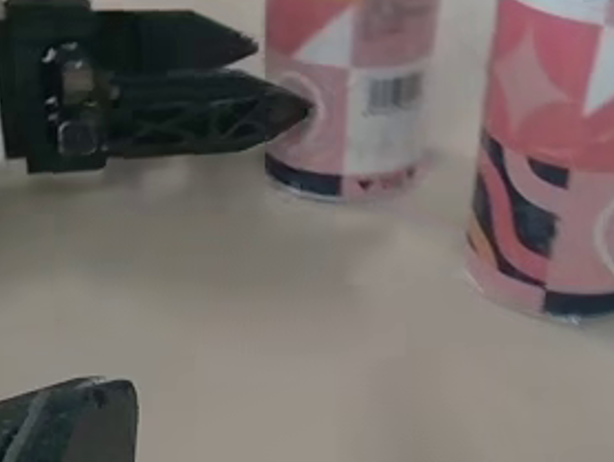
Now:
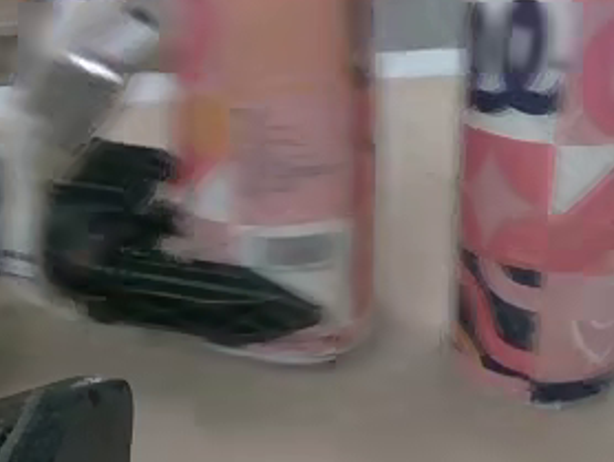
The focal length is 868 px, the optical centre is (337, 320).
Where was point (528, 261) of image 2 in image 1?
[556, 157]
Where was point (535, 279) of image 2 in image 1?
[561, 178]
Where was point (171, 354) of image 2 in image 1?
[167, 223]
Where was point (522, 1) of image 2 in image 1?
out of view
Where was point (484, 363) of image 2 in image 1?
[497, 263]
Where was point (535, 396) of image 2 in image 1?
[548, 307]
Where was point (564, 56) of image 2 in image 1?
out of view
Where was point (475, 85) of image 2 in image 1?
out of view
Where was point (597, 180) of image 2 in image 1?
out of view
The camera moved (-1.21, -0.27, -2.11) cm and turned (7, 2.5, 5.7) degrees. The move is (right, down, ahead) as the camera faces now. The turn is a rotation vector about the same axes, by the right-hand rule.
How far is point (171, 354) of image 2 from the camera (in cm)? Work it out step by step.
Same point in image 1: (167, 223)
Lens distortion: small
With the camera's turn undone = (167, 223) rotated by (-7, -2.5, -5.7) degrees = (125, 348)
Disparity in x = 125 - 171 = -46 px
Pixels from centre = 125 - 337 = -212 px
Depth = (focal length × move right - pixels from centre × move ahead) / disparity = (868 × (-1.21) - (-212) × (-2.11)) / (-46) = (-1050.28 - 447.32) / (-46) = -1497.6 / (-46) = 32.6 cm
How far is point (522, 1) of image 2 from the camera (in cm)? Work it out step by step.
Same point in image 1: out of view, so can't triangulate
Depth ≈ 24.3 cm
